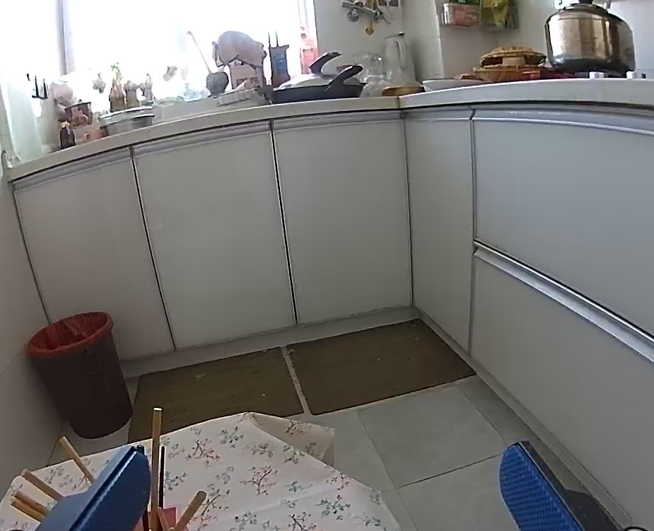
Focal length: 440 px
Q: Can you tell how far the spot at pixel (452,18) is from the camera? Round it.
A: About 138 cm.
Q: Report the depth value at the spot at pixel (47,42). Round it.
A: About 135 cm.
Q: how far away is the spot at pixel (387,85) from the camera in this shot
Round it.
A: About 152 cm.
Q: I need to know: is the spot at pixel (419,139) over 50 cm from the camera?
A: Yes.
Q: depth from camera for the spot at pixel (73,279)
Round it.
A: About 118 cm.
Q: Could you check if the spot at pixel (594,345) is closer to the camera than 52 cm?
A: No.
